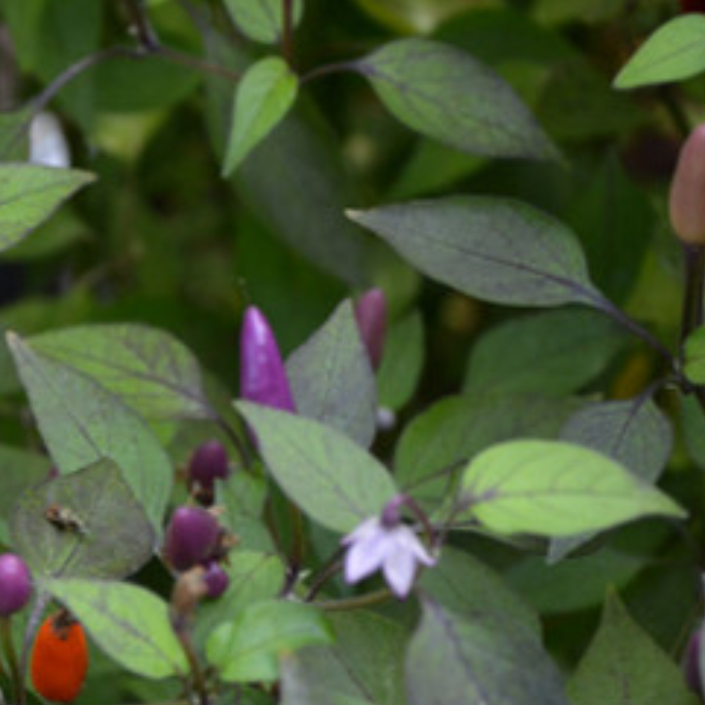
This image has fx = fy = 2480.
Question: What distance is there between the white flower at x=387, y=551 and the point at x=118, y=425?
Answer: 8.3 centimeters.

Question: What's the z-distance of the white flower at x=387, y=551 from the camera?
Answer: 42.5 centimeters.

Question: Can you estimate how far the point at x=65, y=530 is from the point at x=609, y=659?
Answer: 10.5 centimeters.

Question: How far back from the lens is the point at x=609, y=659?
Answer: 46.4 centimeters.

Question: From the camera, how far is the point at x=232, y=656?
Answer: 43.1 centimeters.

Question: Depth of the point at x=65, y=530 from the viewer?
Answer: 46.9 centimeters.

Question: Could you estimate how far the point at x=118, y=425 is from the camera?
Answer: 48.8 centimeters.

